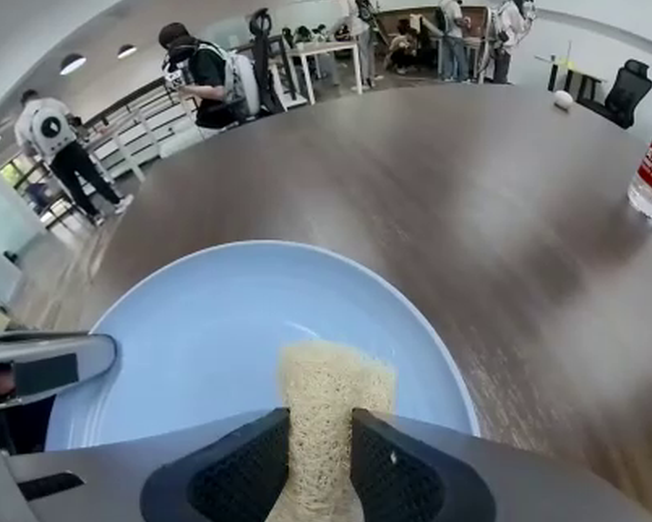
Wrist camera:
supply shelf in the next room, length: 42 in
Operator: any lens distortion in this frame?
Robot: yes, strong wide-angle curvature
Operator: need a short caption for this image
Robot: A gripper holds a tan loofah-like sponge over a blue plate on a brown table.
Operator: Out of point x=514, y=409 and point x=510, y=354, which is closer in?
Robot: point x=514, y=409
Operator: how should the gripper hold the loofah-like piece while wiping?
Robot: firm grip, light downward pressure
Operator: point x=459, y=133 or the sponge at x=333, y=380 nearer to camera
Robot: sponge at x=333, y=380
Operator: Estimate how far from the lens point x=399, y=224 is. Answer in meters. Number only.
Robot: 0.213
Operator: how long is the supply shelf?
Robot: 42 in
